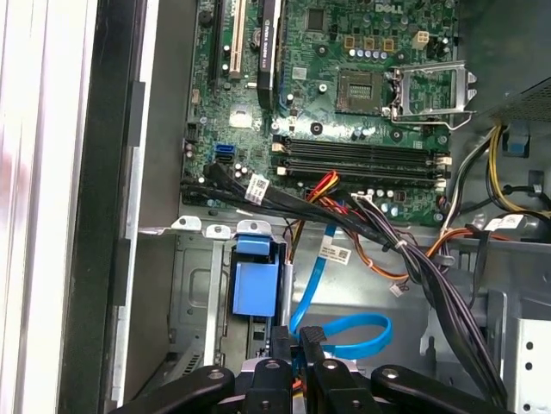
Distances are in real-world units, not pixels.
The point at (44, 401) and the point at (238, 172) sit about 29.1 centimetres from each other.
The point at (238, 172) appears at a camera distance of 30.9 centimetres.
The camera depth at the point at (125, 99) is 15.9 centimetres.
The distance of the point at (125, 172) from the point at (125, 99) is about 3.4 centimetres.
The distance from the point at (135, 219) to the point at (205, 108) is 18.4 centimetres.
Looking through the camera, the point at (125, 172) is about 16.2 centimetres away.
